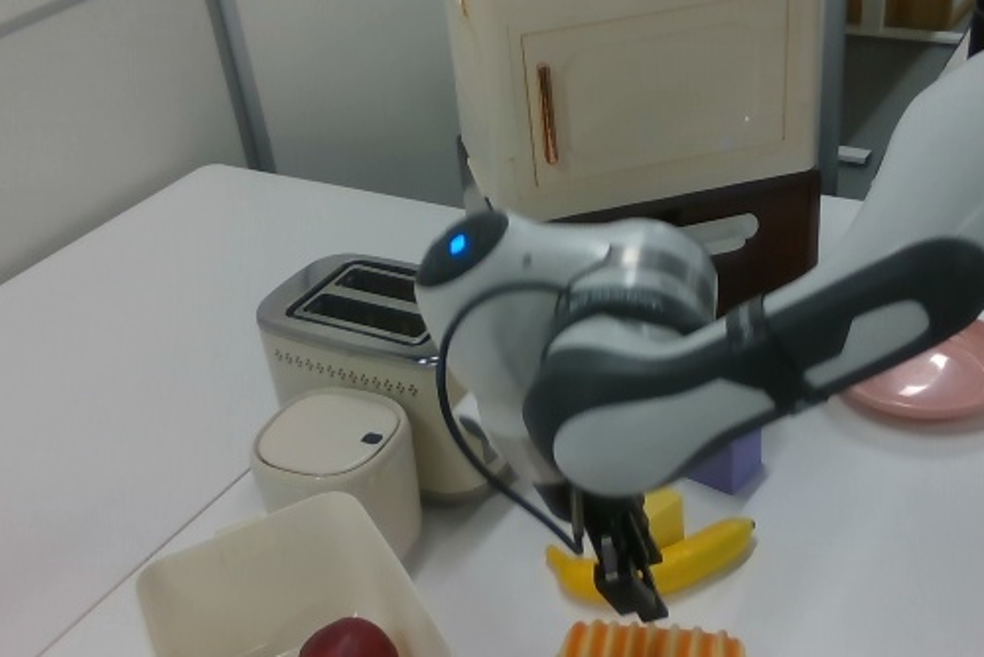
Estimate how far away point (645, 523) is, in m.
0.921
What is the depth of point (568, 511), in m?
0.823
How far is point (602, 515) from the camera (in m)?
0.823
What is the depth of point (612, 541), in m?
0.840
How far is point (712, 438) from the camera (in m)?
0.633
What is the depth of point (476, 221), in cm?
73.1
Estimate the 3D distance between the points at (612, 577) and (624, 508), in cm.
4.8
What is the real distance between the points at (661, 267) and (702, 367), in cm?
10.2
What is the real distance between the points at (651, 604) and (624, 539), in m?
0.054
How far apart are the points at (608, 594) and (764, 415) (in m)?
0.260
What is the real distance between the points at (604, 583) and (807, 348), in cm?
29.8
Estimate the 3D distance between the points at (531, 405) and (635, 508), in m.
0.262
